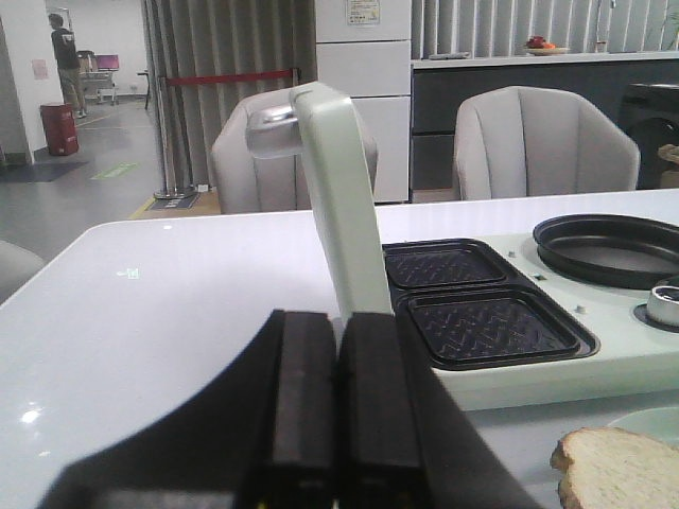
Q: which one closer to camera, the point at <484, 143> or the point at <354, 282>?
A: the point at <354, 282>
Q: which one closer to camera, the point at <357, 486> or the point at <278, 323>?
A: the point at <357, 486>
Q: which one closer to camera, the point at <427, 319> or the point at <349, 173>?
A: the point at <349, 173>
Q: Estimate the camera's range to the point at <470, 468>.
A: roughly 7.0 cm
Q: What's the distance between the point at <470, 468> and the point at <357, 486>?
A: roughly 1.5 cm
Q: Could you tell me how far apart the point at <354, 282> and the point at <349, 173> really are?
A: roughly 6.9 cm
